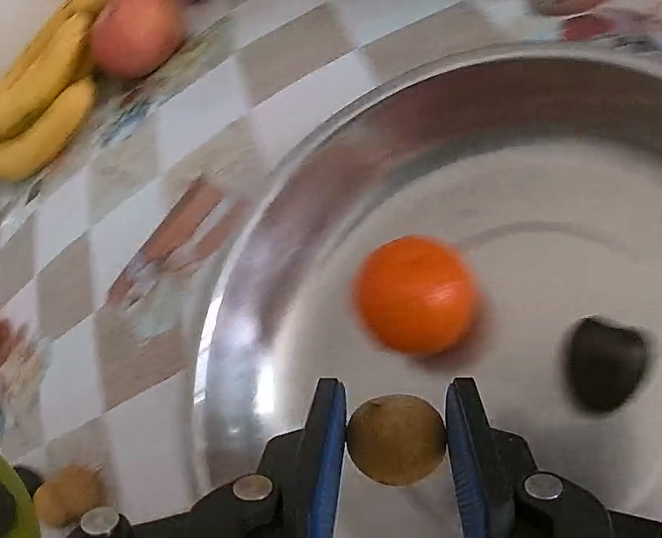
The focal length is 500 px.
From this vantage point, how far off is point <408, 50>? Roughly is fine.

That's 9 in.

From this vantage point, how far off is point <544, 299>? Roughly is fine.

That's 6 in.

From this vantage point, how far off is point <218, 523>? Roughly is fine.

That's 3 in.

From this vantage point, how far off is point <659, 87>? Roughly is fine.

That's 5 in.

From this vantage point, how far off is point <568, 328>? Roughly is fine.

That's 6 in.

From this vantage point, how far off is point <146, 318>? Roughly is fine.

That's 10 in.

